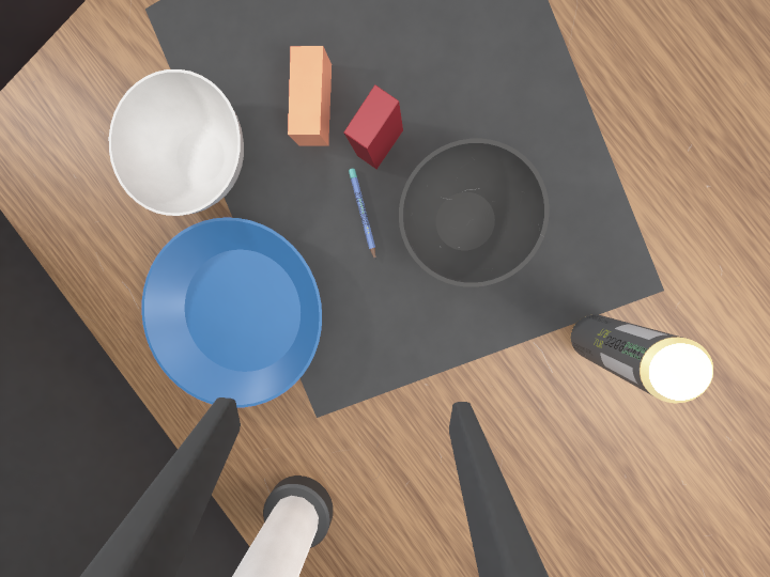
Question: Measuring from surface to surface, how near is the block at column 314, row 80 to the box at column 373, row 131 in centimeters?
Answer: 3.9

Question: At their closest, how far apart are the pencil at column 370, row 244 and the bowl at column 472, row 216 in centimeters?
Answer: 5.4

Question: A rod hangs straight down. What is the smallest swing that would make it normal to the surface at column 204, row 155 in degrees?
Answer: 0

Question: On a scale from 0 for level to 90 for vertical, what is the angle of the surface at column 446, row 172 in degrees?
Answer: 52

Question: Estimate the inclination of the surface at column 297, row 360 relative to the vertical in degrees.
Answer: 50

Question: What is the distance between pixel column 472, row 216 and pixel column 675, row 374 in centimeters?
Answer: 23.7

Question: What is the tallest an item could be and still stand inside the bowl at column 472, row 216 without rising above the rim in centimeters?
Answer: 5.7

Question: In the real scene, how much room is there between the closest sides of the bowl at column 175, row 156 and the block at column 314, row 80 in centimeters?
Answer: 5.2

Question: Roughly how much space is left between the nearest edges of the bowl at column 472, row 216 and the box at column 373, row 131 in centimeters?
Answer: 5.0

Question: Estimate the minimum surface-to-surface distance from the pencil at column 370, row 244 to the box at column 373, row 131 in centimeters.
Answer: 1.5

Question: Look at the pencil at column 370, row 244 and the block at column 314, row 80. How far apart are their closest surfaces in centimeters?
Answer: 4.1

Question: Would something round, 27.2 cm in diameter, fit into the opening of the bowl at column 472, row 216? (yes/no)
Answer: no

